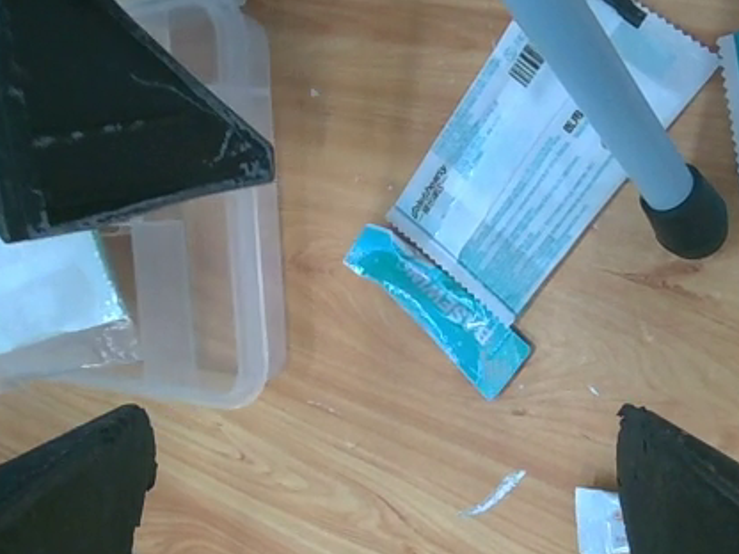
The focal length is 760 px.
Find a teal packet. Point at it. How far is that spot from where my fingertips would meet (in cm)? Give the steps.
Where the fingertips would meet: pixel (375, 425), depth ≈ 14.9 cm
Teal packet: pixel (484, 347), depth ≈ 26.2 cm
Ahead = object depth − fingertip depth = 26.2 − 14.9 = 11.3 cm
Right of the fingertips ≈ 3.3 cm
Down from the fingertips ≈ -1.3 cm
Straight-line distance = √(ahead² + right² + down²) = √(11.3² + 3.3² + (-1.3)²) = 11.8 cm
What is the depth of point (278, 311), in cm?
30.3
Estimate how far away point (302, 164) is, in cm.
29.0
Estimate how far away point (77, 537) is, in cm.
11.6
